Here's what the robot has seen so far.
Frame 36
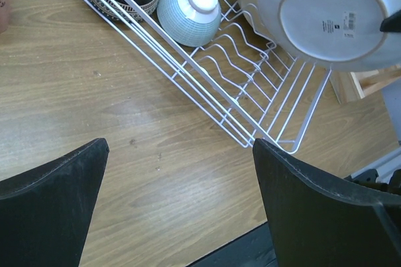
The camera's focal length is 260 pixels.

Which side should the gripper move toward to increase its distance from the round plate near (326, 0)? left
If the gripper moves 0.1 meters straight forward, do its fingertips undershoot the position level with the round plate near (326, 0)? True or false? true
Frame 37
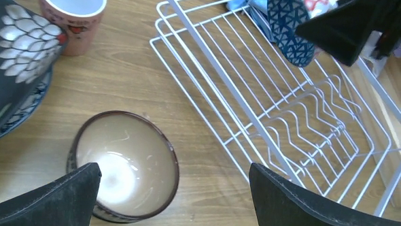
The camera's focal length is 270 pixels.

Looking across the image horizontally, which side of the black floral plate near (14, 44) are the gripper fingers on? right
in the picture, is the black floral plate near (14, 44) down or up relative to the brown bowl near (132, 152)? up
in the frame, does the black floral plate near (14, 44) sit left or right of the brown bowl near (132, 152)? left
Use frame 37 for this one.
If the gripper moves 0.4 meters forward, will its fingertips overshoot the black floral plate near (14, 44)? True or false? true
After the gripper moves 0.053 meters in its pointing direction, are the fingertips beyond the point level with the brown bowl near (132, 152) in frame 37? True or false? false
